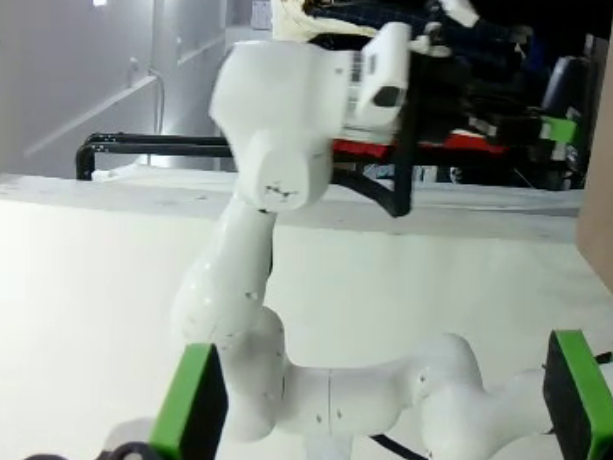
Input: Can you tell how far pixel x=156, y=198 is from the camera? Answer in a sentence.
Output: From the viewpoint of this photo, pixel x=156, y=198 is 6.5 ft away.
Input: Next: pixel x=588, y=246 or pixel x=366, y=212, which is closer to the camera? Answer in a sentence.
Output: Of pixel x=588, y=246 and pixel x=366, y=212, the lower depth value goes to pixel x=588, y=246.
Input: Compared with pixel x=549, y=305, is pixel x=380, y=41 closer to the camera?
Output: Yes
Input: checking depth order, pixel x=434, y=284 or pixel x=146, y=44 nearer the camera? Answer in a sentence.
Output: Weighing pixel x=434, y=284 against pixel x=146, y=44 for camera distance, the nearer is pixel x=434, y=284.
Input: Please determine how far apart pixel x=434, y=284 and pixel x=146, y=44 are. Answer in a sentence.
Output: The vector from pixel x=434, y=284 to pixel x=146, y=44 has a length of 8.1 ft.
